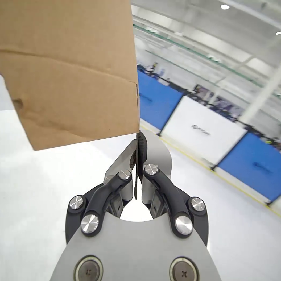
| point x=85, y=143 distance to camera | 2.0 feet |
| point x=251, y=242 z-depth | 5.1 feet |
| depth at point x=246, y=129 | 8.1 feet |
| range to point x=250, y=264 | 4.2 feet |
